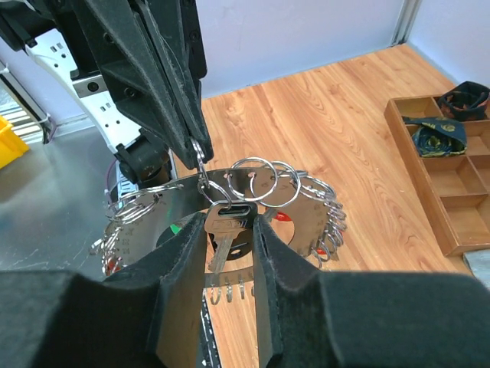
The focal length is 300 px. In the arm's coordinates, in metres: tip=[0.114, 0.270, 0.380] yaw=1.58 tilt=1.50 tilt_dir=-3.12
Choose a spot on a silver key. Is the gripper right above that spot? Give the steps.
Silver key: at (227, 221)
Where the gripper would land: (229, 221)
Offset right in the picture ~ 0.000 m
Offset up in the picture ~ -0.003 m
Picture right, in the arm's axes = (cos(yaw), sin(yaw)) = (cos(1.58), sin(1.58)) = (-0.009, 1.000)
Picture up, in the arm's axes = (-sin(yaw), cos(yaw)) = (-1.000, -0.009)
Move = offset right * picture right + offset up * picture up = 0.000 * (-0.009, 1.000) + (-0.003) * (-1.000, -0.009) = (0.003, 0.000) m
Target = tip + move = (0.114, 0.270) + (0.003, 0.000) = (0.117, 0.270) m
Length of the move = sqrt(0.003**2 + 0.000**2) = 0.003 m
Lined up (within 0.02 m)? 0.003 < 0.02, so yes
